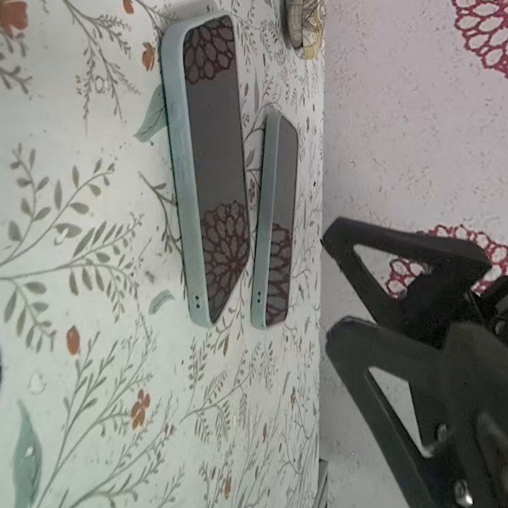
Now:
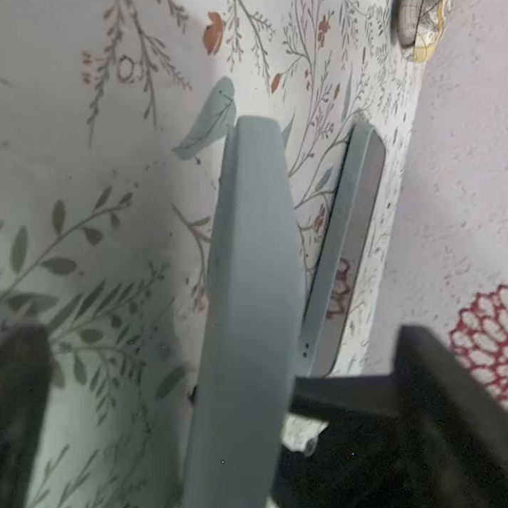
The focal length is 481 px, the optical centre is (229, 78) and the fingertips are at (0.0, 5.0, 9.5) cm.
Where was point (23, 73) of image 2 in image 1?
[48, 90]
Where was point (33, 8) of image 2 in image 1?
[49, 53]
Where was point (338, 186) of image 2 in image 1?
[262, 164]
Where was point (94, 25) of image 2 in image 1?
[79, 59]
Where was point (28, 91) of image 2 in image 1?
[52, 100]
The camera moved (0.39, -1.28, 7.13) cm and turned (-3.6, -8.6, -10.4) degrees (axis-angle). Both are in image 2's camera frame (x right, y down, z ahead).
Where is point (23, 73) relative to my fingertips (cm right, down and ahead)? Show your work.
In image 1: (48, 90)
Lens distortion: small
Without the rotation = (48, 90) rotated by (3.6, 8.6, 10.4) degrees = (129, 35)
Disparity in x = 129 - 23 = 106 px
Pixels from centre = 129 - 229 = -100 px
Depth = (focal length * move right - pixels from centre * move ahead) / disparity = (481 * 0.39 - (-100) * 7.13) / 106 = (187.59 - (-713)) / 106 = 900.59 / 106 = 8.5 cm
Right of the camera = (x - centre x) * depth / focal length = (23 - 229) * 8.5 / 481 = -3.6 cm
Down from the camera = (y - centre y) * depth / focal length = (73 - 78) * 8.5 / 481 = -0.1 cm
Offset = (right, down, depth) - fingertips = (-3.6, -0.1, 8.5) - (0.0, 5.0, 9.5) = (-3.6, -5.1, -1.0) cm
Would the fingertips close on that exact spot? no
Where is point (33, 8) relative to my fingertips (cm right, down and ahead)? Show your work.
In image 1: (49, 53)
Lens distortion: small
Without the rotation = (49, 53) rotated by (3.6, 8.6, 10.4) degrees = (136, 0)
Disparity in x = 136 - 33 = 103 px
Pixels from centre = 136 - 229 = -93 px
Depth = (focal length * move right - pixels from centre * move ahead) / disparity = (481 * 0.39 - (-93) * 7.13) / 103 = (187.59 - (-663.09)) / 103 = 850.68 / 103 = 8.3 cm
Right of the camera = (x - centre x) * depth / focal length = (33 - 229) * 8.3 / 481 = -3.4 cm
Down from the camera = (y - centre y) * depth / focal length = (8 - 78) * 8.3 / 481 = -1.2 cm
Offset = (right, down, depth) - fingertips = (-3.4, -1.2, 8.3) - (0.0, 5.0, 9.5) = (-3.4, -6.2, -1.2) cm
Would the fingertips close on that exact spot? no
